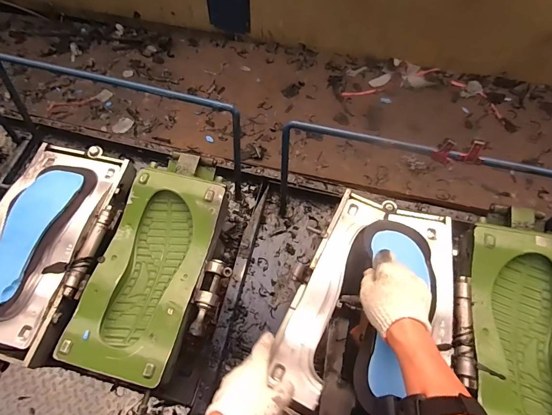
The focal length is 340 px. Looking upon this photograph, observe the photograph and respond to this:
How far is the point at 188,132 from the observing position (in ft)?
3.18

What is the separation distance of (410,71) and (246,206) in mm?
702

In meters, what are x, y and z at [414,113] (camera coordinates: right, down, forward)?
(0.407, -0.275, 1.011)

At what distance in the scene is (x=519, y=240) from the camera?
23.76 inches

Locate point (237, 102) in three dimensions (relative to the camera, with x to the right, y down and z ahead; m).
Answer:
(-0.116, -0.311, 1.017)

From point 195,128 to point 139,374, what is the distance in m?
0.66

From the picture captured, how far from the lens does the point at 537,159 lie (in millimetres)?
922

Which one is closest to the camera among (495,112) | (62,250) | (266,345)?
(266,345)

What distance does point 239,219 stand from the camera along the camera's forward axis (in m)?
0.81

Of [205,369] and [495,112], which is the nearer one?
[205,369]

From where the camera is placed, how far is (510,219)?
24.69 inches

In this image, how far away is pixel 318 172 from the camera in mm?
884

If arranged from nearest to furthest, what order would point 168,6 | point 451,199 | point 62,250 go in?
point 62,250 → point 451,199 → point 168,6

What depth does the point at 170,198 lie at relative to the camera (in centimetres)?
65.4

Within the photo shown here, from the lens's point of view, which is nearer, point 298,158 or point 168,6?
point 298,158

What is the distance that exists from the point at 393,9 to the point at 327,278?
0.80 m

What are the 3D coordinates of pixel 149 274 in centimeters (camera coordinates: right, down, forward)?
(-23.0, 12.1, 62.0)

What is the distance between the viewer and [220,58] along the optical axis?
44.97 inches

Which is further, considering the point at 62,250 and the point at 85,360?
the point at 62,250

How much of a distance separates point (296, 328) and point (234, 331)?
20.6 cm

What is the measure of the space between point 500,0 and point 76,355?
1.22 metres

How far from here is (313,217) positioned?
2.672ft

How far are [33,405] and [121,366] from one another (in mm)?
1222
